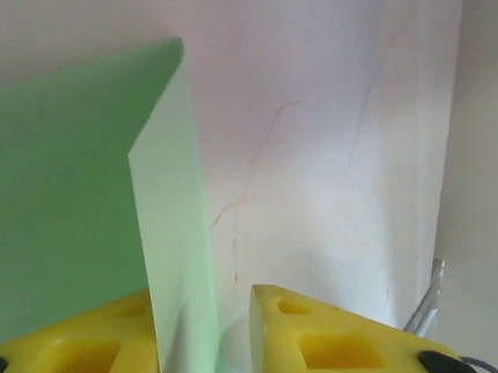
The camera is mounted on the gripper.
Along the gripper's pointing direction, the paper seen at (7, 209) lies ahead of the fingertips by 0.9 inches.
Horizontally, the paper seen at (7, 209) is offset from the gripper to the left.
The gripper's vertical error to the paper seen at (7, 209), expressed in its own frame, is 0.3 inches up.
